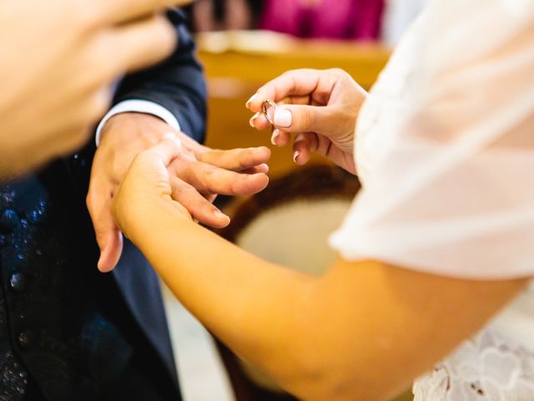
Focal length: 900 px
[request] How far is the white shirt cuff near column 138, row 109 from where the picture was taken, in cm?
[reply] 93.0
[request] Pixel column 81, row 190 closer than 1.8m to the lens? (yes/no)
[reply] Yes
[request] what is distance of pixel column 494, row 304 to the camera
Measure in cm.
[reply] 62.5
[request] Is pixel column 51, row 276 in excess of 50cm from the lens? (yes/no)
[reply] Yes
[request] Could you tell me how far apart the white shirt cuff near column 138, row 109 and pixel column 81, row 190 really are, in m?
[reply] 0.109
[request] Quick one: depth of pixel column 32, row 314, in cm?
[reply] 82.8
